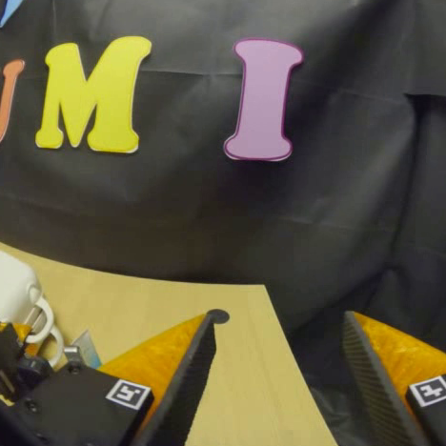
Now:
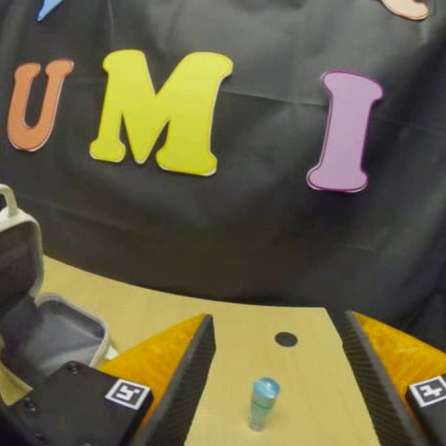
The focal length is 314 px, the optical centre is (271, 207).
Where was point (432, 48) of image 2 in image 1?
[363, 10]
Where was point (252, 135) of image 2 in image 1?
[171, 110]
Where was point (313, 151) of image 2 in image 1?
[228, 120]
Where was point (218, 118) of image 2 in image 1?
[139, 97]
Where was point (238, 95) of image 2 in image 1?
[158, 73]
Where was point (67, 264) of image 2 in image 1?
[25, 251]
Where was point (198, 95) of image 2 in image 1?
[121, 77]
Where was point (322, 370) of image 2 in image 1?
[254, 346]
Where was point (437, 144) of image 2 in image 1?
[376, 110]
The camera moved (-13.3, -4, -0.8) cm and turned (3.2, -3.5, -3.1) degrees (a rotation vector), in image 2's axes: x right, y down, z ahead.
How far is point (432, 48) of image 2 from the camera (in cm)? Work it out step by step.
Same point in image 1: (363, 10)
Lens distortion: too large to triangulate
Depth by eye: about 74.3 cm
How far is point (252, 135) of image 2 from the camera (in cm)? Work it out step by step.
Same point in image 1: (171, 110)
Lens distortion: too large to triangulate
Depth by eye: about 73.3 cm
